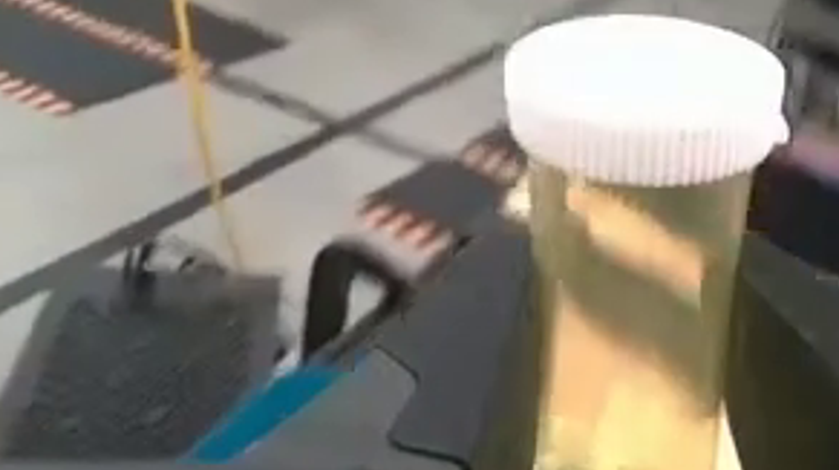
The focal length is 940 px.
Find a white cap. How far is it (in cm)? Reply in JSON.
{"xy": [644, 93], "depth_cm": 8.1}
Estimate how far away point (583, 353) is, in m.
0.093
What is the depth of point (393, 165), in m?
2.635
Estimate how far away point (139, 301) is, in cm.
100.4
